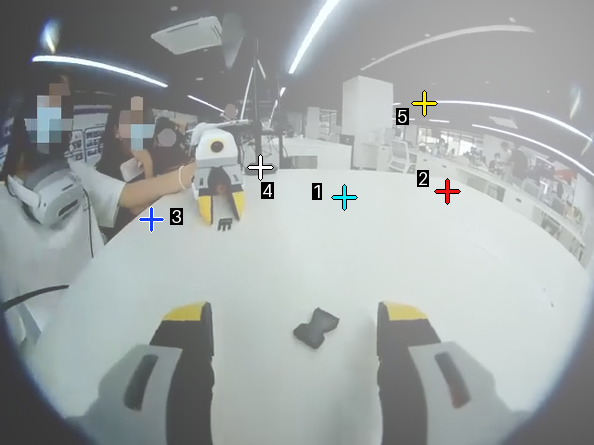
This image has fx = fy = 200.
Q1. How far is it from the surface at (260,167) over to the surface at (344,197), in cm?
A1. Just about 29.3cm.

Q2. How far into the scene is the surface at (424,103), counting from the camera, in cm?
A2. Approximately 366.9cm.

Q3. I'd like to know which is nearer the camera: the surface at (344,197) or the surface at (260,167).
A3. The surface at (344,197) is closer to the camera.

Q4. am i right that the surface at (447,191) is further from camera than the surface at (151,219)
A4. Yes.

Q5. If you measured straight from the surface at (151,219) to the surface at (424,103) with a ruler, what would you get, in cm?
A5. Best guess: 591.7cm.

